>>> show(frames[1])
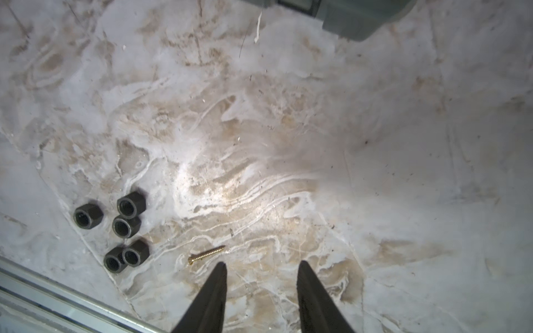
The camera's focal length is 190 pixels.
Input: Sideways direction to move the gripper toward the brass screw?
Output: left
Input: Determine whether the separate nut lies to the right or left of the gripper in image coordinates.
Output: left
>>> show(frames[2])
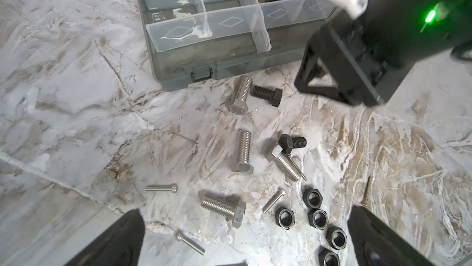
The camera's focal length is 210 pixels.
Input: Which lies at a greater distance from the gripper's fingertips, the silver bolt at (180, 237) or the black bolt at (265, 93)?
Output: the black bolt
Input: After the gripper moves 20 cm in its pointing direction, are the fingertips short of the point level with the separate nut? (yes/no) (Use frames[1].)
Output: no
